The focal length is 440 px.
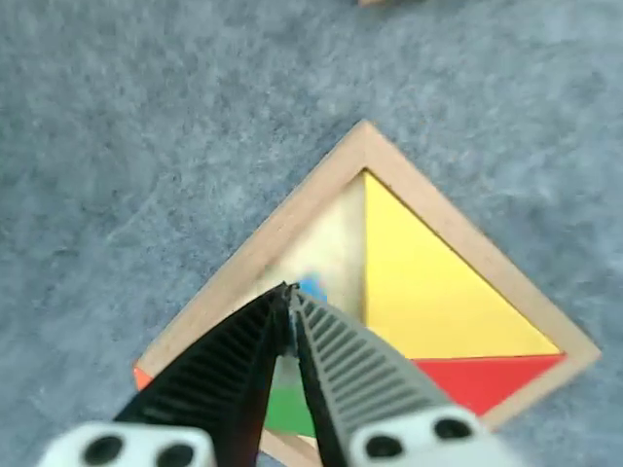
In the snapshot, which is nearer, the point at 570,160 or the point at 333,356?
the point at 333,356

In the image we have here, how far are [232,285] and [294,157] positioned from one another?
0.050 m

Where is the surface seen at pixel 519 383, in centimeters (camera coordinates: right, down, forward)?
(7.6, 5.5, 16.2)

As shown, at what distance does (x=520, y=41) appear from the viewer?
0.409 ft

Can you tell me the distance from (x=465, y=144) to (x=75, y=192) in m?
0.129

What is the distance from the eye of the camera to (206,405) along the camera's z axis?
0.085 metres

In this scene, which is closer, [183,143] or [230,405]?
[230,405]

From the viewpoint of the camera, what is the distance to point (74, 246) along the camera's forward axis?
0.157 meters

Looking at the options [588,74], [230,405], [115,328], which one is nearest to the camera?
[230,405]

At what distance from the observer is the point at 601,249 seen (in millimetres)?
148

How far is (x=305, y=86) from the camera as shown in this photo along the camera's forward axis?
13.2cm

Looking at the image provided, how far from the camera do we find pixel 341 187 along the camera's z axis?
13.8cm

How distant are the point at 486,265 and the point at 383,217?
0.038 metres

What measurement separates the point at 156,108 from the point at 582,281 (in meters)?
0.154

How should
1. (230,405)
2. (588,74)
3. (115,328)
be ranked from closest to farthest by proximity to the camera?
(230,405) → (588,74) → (115,328)

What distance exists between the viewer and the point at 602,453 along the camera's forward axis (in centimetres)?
18.3

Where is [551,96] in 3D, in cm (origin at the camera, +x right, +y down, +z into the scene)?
(7.1, -4.0, 13.0)

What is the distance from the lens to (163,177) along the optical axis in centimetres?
14.6

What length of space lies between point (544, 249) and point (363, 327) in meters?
0.081

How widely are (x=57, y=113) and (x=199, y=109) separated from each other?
45 mm

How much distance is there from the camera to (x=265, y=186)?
0.145 meters

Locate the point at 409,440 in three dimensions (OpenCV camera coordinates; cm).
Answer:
(1.6, 3.4, 7.2)
